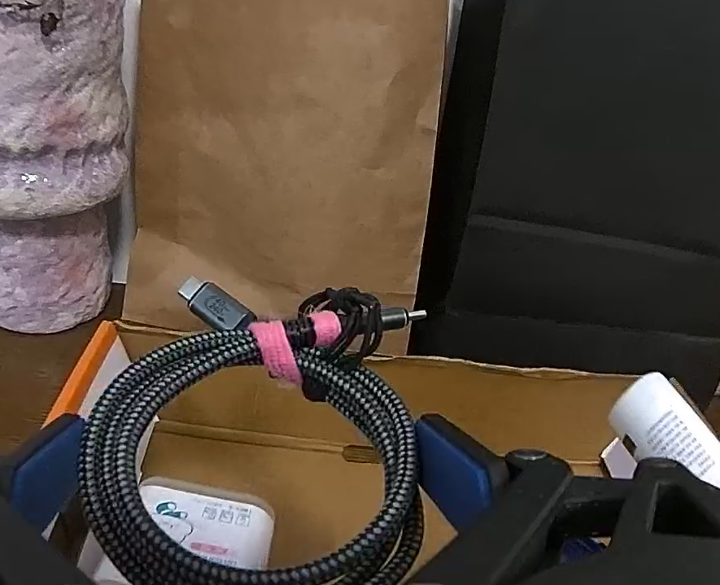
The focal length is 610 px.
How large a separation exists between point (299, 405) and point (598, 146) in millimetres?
238

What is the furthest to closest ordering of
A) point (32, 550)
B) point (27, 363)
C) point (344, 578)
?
point (27, 363) > point (344, 578) > point (32, 550)

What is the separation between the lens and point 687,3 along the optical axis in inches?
12.28

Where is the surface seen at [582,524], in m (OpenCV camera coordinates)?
(0.038, 0.038, 0.091)

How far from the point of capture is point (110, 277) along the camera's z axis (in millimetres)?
428

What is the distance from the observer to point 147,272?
16.54 inches

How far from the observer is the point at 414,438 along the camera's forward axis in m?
0.144

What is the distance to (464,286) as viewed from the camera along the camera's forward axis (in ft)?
1.267

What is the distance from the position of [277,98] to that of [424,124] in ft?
0.321

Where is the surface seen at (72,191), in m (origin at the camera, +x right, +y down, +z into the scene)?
(-0.175, -0.062, 0.339)

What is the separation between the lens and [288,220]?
0.399m

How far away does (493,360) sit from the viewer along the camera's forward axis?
1.348 ft

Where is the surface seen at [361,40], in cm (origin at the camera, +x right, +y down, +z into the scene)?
(0.5, -15.9, 36.2)

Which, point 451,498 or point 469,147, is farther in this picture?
point 469,147

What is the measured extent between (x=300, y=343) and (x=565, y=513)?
0.318 ft

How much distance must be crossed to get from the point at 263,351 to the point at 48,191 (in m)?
0.242

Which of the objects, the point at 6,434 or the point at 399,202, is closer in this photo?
the point at 6,434

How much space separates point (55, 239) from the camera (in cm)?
36.4

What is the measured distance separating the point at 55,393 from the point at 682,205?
0.427 meters

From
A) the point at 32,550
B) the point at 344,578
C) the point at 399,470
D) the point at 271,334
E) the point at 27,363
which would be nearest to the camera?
the point at 32,550

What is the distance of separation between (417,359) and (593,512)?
0.229 metres

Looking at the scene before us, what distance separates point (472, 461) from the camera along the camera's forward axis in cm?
12.1

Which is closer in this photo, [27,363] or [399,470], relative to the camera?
[399,470]
